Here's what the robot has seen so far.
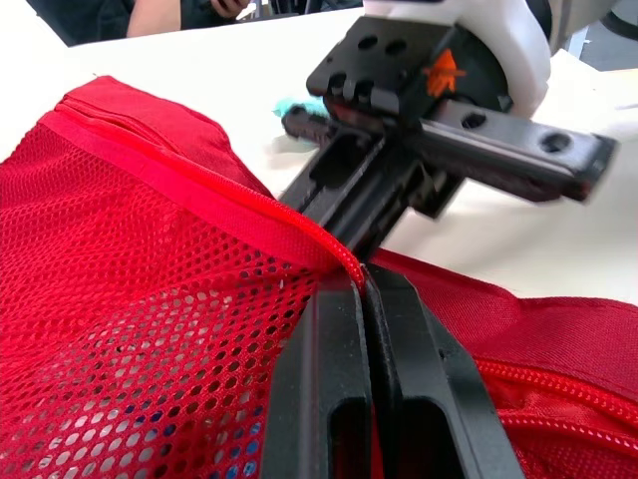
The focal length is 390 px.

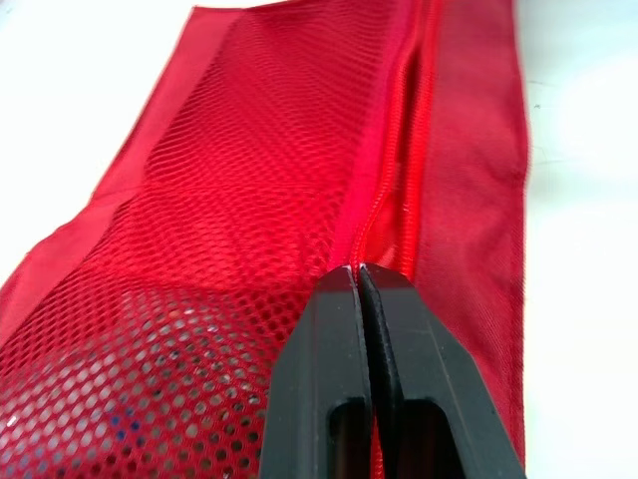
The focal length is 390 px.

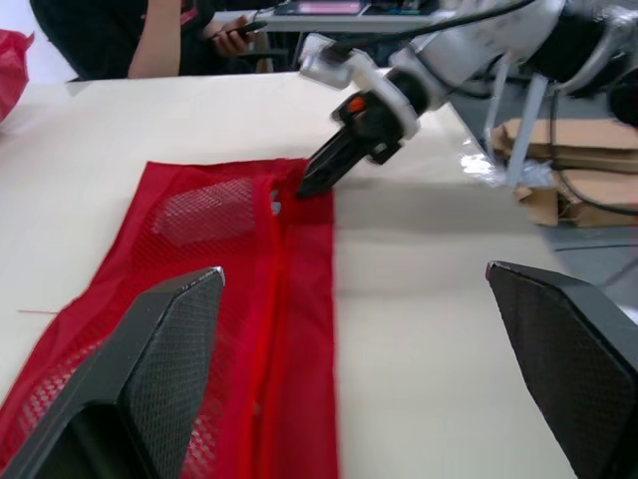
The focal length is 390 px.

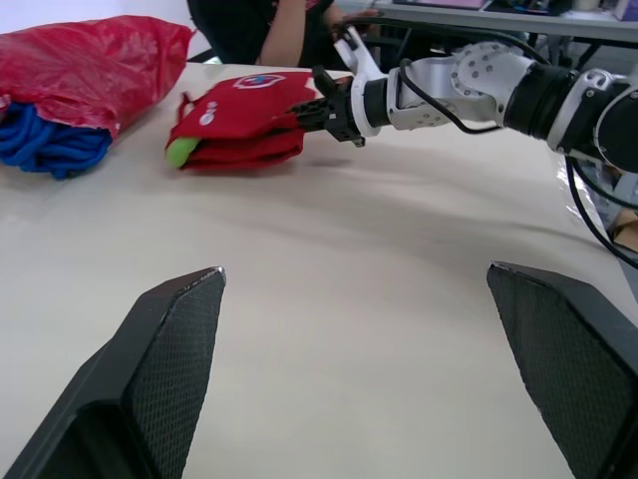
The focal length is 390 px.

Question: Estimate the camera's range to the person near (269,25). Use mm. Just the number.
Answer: 902

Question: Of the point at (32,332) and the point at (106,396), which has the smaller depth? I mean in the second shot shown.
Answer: point at (106,396)

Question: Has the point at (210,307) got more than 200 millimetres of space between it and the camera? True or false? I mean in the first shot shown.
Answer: False.

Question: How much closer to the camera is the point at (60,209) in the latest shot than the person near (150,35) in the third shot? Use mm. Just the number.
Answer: 382

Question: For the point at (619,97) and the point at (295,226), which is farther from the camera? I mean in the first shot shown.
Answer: point at (619,97)

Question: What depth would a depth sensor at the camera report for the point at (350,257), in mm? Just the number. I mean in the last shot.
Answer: 338

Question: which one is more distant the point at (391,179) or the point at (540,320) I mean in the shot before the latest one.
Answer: point at (391,179)

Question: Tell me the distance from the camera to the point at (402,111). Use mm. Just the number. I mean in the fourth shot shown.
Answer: 358

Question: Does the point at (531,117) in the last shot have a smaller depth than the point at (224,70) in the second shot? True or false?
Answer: False.

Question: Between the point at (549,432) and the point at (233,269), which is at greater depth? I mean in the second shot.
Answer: point at (233,269)

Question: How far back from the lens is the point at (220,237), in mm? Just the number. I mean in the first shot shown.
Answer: 118

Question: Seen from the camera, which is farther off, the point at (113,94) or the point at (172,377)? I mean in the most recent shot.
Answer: point at (113,94)

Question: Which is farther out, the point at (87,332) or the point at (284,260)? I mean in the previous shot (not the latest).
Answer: point at (284,260)

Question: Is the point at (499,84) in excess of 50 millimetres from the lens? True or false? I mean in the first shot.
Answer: True.

